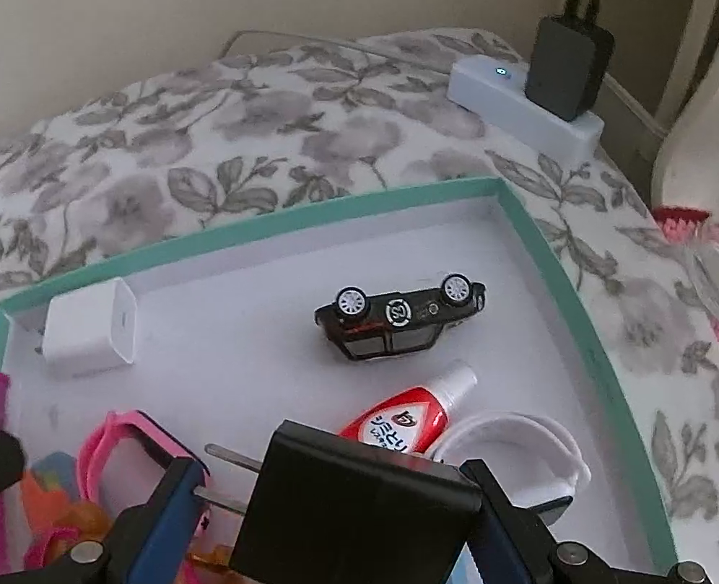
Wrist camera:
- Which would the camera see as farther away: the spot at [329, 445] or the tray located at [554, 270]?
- The tray located at [554, 270].
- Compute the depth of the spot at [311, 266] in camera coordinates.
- 8.7in.
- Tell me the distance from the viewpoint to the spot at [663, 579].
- 2.4in.
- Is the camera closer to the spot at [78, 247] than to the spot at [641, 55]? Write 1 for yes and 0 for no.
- 1
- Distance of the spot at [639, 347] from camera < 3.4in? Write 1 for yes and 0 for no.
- 0
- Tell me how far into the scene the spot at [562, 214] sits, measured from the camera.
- 9.7in.
